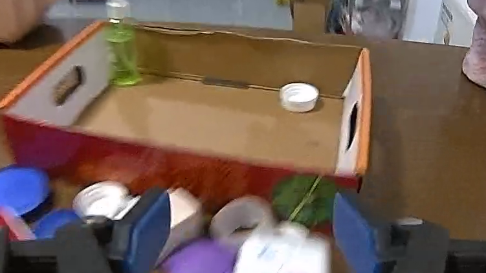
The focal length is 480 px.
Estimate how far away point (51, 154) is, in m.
0.402
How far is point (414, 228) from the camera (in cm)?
9.2
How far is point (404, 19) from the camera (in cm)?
215.7
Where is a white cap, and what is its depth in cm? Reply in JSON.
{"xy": [299, 98], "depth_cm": 54.1}
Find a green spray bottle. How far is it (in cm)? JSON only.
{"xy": [121, 49], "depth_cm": 56.2}
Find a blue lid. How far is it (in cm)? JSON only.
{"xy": [15, 189], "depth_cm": 38.9}
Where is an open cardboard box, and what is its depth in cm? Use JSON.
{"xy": [188, 117], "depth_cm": 52.4}
